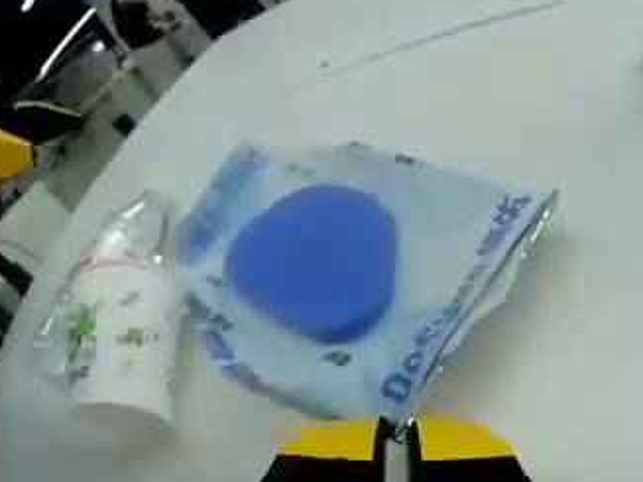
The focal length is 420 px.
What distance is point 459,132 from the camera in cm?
21.3

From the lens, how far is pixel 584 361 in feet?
0.353

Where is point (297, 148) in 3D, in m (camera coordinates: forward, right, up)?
(0.300, -0.018, 0.067)

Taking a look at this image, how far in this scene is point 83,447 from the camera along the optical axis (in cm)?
21.9

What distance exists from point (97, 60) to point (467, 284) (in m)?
5.614

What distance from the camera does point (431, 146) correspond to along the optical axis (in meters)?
0.218

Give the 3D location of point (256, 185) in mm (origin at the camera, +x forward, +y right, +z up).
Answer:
(260, -41, 34)

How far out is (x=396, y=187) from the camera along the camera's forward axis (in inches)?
7.46

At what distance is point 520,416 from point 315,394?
0.074 metres

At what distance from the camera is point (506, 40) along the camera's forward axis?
253 millimetres

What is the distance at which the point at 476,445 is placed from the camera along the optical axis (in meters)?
0.080

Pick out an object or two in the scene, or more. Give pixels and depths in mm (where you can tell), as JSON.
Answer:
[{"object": "tipped paper cup", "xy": [122, 343], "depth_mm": 173}, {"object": "clear plastic bag", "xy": [459, 248]}, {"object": "crushed water bottle", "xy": [128, 231]}]

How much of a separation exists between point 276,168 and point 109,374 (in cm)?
15.8

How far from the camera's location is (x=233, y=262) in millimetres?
227

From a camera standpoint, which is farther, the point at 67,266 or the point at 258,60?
the point at 258,60

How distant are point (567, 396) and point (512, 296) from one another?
0.148ft

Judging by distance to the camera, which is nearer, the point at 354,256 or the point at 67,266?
the point at 354,256

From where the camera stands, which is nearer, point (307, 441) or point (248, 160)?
point (307, 441)
